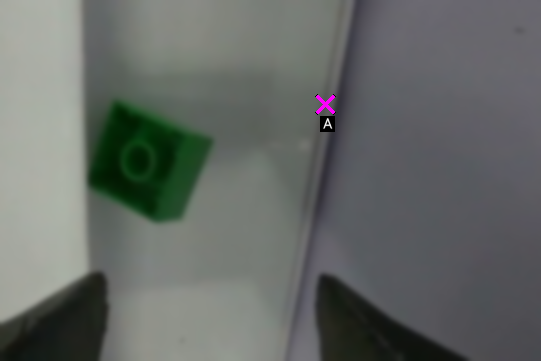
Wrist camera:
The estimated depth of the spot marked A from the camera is 17.9 cm.
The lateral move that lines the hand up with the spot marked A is 3.8 cm to the right.
